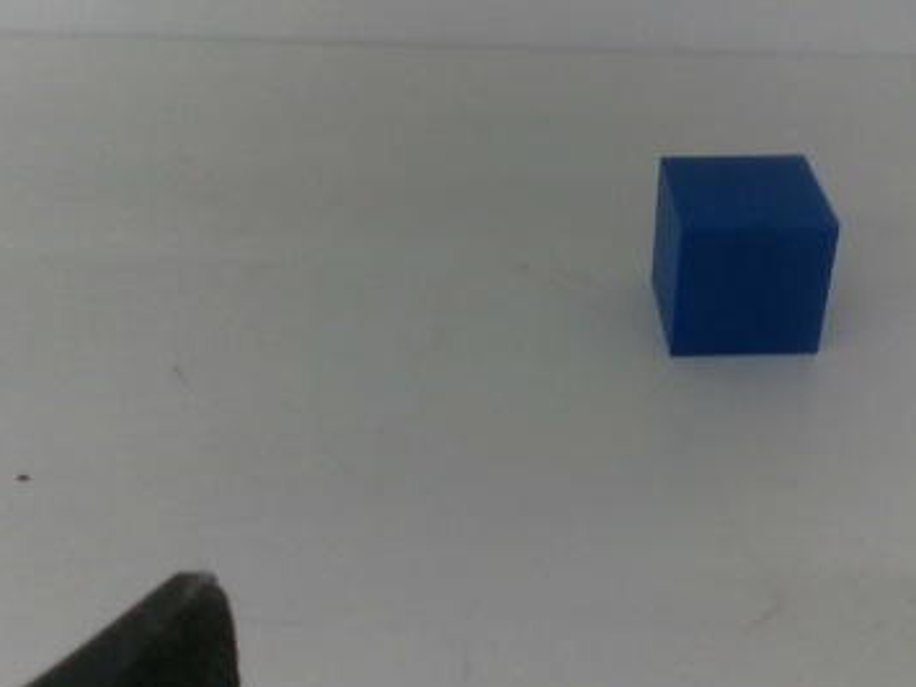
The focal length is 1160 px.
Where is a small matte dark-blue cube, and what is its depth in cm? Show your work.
Location: (741, 254)
Endpoints: (746, 156), (746, 355)
Apparent size = 355 - 156 = 199 px
Physical size ~ 6.9 cm
Depth = focal length * physical size / apparent size = 1160 * 6.9 / 199 = 40.2 cm
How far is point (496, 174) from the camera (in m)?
0.507
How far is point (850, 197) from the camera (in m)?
0.491
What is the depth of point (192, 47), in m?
0.626
